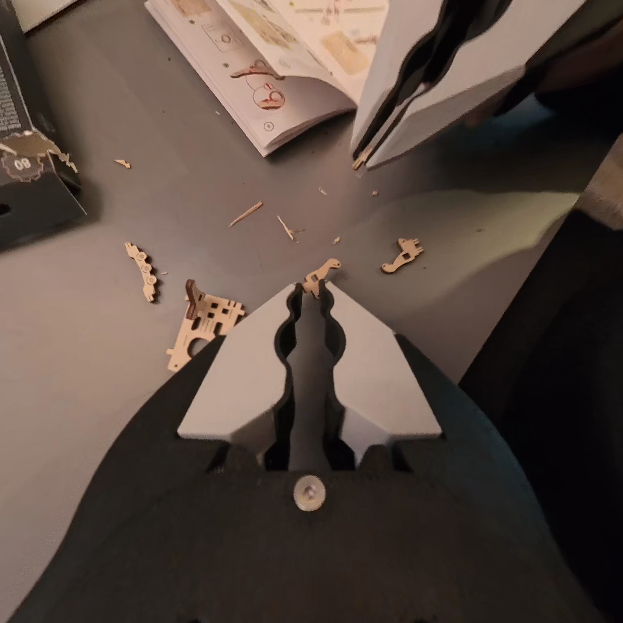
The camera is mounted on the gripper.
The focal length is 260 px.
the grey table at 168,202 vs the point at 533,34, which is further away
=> The grey table at 168,202.
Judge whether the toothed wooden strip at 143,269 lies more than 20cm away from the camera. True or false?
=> False.
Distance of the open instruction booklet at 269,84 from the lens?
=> Approximately 17.9cm.
